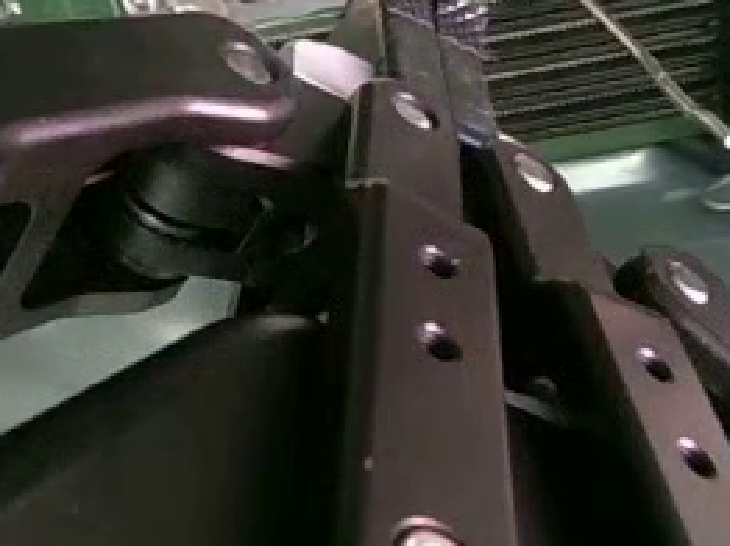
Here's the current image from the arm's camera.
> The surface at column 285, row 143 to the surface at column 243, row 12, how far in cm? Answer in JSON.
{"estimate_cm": 13.7}
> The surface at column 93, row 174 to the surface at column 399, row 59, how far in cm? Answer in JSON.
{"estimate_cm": 4.6}
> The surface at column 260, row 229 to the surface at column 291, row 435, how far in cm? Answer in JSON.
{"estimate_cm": 3.5}
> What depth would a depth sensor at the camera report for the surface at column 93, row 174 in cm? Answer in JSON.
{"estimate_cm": 10.3}
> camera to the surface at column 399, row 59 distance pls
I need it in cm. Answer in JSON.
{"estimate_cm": 13.4}
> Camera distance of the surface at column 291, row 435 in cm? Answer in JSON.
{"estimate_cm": 8.0}
